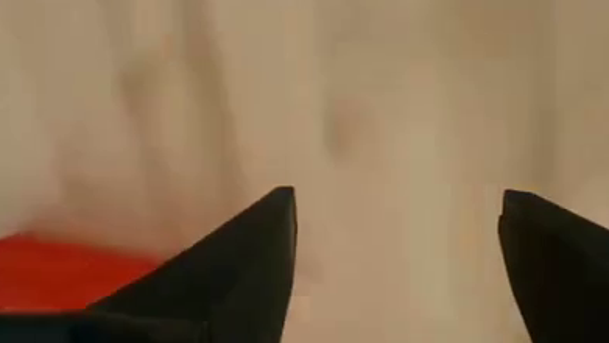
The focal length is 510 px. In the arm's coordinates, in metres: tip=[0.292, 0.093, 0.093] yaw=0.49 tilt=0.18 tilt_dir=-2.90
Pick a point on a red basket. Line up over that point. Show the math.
Red basket: at (2, 272)
Going straight down, the gripper lands at: (428, 88)
Offset right in the picture ≈ -0.187 m
Offset up in the picture ≈ -0.087 m
Picture right, in the arm's axes = (cos(yaw), sin(yaw)) = (cos(0.49), sin(0.49)) = (0.882, 0.471)
Picture up, in the arm's axes = (-sin(yaw), cos(yaw)) = (-0.471, 0.882)
Move = offset right × picture right + offset up × picture up = -0.187 × (0.882, 0.471) + (-0.087) × (-0.471, 0.882) = (-0.124, -0.165) m
Goal = tip + move = (0.292, 0.093) + (-0.124, -0.165) = (0.168, -0.072) m
Distance to move = √((-0.124)² + (-0.165)²) = 0.206 m
Already lined up (within 0.02 m)? 0.206 ≥ 0.02, so no
